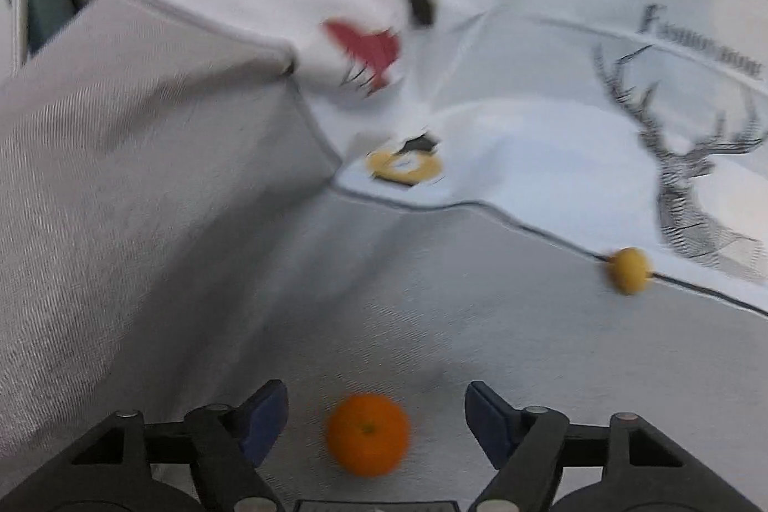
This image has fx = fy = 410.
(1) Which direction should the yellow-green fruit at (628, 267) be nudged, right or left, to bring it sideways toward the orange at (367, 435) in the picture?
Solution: Left
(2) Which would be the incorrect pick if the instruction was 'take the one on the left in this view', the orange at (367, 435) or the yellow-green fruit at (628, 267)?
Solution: The yellow-green fruit
